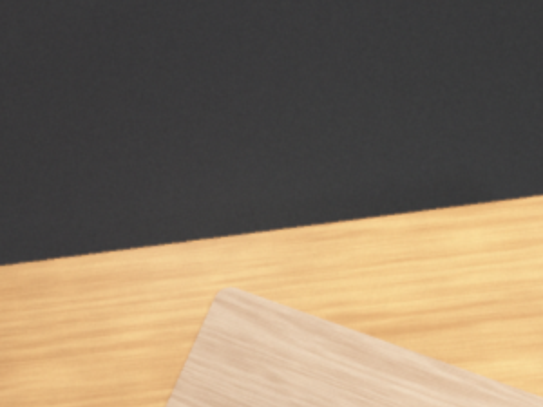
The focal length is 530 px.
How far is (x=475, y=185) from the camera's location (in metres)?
1.204

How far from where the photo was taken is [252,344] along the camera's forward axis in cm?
32.9

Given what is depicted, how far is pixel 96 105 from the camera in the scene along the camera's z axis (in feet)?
4.732

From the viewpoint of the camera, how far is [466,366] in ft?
1.010

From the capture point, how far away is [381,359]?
0.315 m

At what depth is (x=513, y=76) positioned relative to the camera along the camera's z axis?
132.6cm

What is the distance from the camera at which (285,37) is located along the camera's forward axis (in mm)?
1470
